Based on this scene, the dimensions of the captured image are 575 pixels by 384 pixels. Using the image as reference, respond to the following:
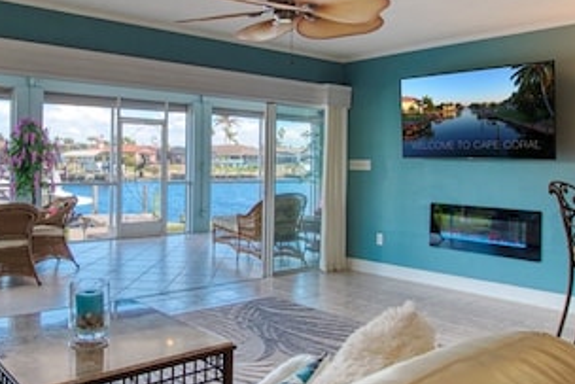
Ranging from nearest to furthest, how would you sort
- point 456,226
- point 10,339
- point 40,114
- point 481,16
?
point 10,339
point 481,16
point 456,226
point 40,114

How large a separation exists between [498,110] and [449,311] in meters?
1.84

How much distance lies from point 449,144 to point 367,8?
3.13m

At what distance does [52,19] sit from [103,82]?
0.64 metres

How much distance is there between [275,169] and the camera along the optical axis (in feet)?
19.2

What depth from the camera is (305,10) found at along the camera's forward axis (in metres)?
2.65

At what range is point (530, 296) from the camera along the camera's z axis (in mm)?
5214

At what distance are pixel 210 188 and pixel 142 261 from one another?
2959 millimetres

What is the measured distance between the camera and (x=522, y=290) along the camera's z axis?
17.2 ft

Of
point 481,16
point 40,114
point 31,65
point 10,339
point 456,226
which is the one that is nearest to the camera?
point 10,339

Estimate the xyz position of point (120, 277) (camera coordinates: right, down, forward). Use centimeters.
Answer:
(-187, 94, 560)

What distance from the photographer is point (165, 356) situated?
6.98ft

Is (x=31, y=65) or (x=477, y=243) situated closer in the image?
(x=31, y=65)

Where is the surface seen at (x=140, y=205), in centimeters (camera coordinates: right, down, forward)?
(-245, 22, 838)

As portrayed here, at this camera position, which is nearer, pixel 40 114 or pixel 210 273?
pixel 210 273

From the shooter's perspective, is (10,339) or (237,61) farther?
(237,61)

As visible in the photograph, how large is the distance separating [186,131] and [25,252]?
4485 mm

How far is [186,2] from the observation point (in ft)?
13.1

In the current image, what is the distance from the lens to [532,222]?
5.20 meters

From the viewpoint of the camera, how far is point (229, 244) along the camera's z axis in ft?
22.2

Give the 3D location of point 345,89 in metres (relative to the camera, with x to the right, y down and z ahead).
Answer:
(0.61, -1.19, 6.29)

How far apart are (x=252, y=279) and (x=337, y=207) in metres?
1.39

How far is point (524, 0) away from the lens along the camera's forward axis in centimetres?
432
